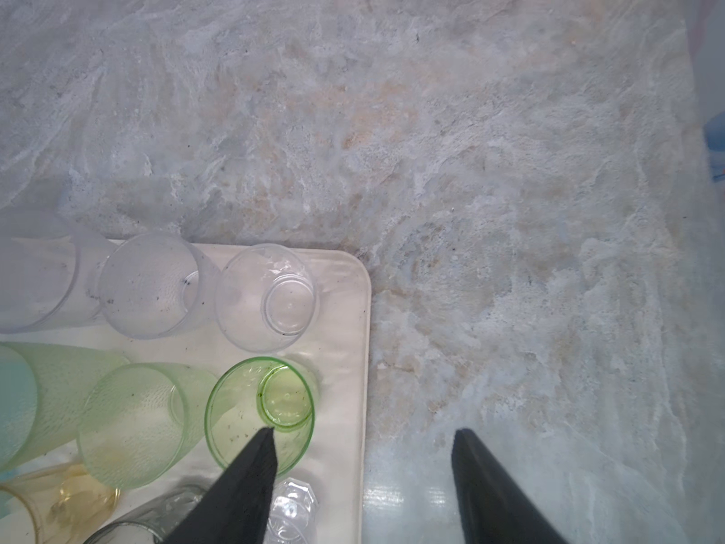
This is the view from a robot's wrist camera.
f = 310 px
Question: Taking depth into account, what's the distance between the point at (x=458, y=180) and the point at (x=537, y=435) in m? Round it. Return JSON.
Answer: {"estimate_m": 0.24}

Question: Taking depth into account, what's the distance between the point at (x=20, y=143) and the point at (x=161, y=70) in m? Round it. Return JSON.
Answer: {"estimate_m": 0.17}

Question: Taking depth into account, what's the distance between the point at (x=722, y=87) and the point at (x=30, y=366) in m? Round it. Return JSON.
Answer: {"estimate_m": 0.71}

